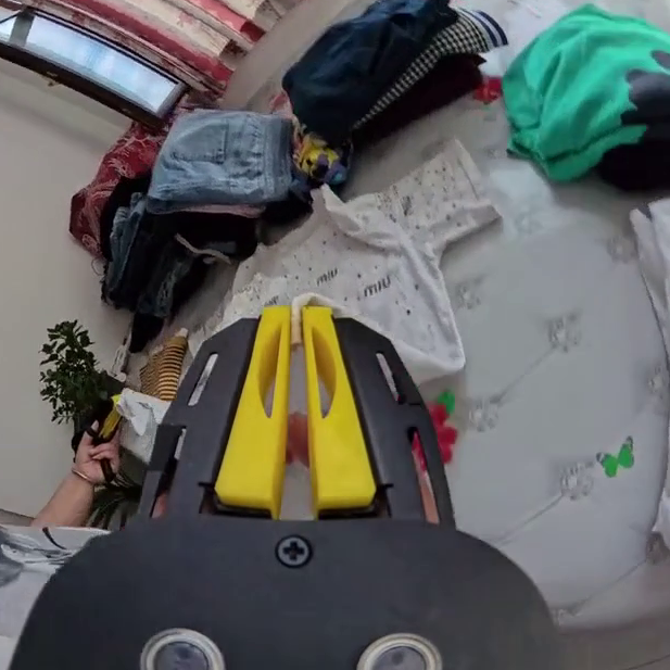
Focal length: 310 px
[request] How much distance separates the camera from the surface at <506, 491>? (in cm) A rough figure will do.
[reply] I'd estimate 25 centimetres.
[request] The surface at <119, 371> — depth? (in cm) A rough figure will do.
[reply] Estimated at 129 centimetres.
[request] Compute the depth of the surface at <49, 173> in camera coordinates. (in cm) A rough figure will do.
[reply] Estimated at 109 centimetres.
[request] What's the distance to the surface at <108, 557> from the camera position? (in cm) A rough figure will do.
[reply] The depth is 4 centimetres.
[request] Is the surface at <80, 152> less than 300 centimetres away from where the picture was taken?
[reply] Yes
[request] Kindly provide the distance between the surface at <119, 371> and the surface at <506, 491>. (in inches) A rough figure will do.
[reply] Somewhere around 64 inches.
